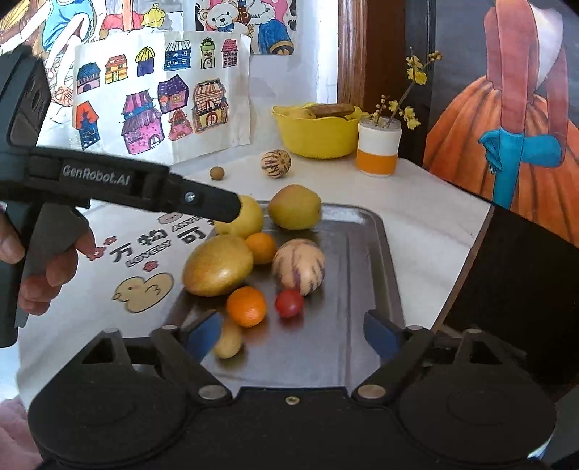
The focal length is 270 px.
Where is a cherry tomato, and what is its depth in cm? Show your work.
Pixel: (288, 303)
Edge pixels: (275, 310), (302, 296)
Apparent span = sqrt((302 - 275)^2 + (310 - 296)^2) = 30 px
Actual span: about 2.5 cm
Distance from the camera = focal length * actual span / apparent span = 270 * 2.5 / 30 = 22.5 cm
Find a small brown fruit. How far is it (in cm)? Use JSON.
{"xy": [216, 172], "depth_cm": 46.5}
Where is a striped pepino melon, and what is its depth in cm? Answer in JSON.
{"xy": [299, 266], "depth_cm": 22.7}
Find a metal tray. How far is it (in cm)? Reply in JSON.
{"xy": [366, 253], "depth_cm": 29.6}
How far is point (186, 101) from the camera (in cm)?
41.8
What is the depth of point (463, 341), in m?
0.075
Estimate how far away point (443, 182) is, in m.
0.482
